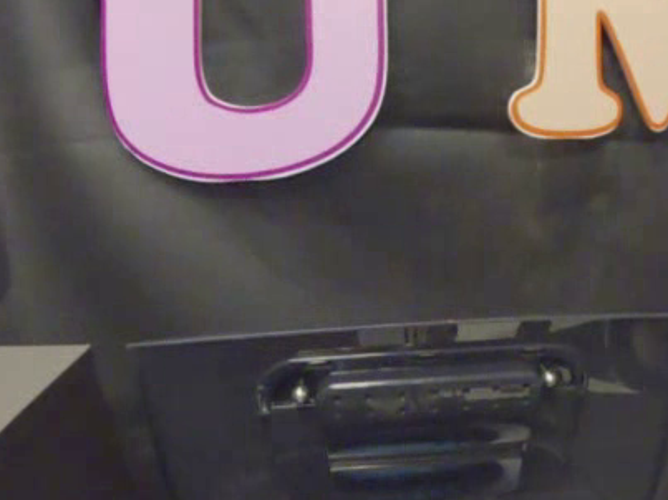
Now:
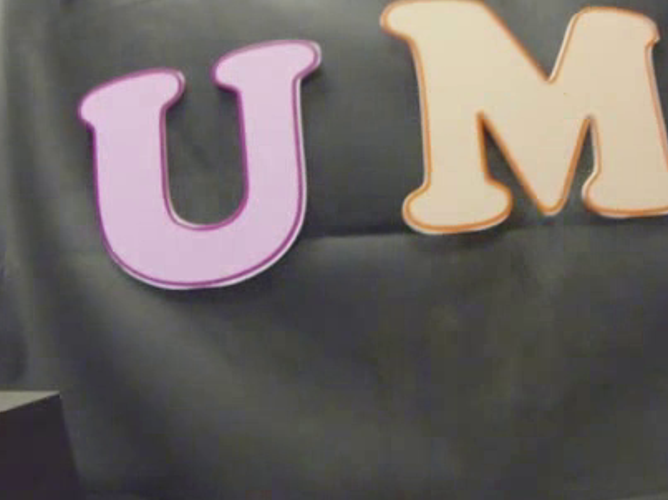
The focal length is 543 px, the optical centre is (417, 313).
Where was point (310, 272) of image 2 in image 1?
[380, 168]
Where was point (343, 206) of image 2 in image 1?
[430, 94]
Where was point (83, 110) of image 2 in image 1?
out of view
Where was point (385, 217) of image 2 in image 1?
[481, 112]
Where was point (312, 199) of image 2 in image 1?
[393, 82]
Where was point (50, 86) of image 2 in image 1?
out of view
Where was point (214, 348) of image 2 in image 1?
[252, 253]
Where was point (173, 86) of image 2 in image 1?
out of view
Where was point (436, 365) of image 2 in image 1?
[514, 282]
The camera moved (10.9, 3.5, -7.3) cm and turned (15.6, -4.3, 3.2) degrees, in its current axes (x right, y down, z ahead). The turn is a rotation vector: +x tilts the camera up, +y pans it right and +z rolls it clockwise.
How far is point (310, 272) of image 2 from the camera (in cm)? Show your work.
In image 1: (380, 168)
Lens distortion: too large to triangulate
Estimated depth ≈ 54.2 cm
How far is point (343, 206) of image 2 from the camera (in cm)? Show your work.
In image 1: (430, 94)
Lens distortion: too large to triangulate
Estimated depth ≈ 53.0 cm
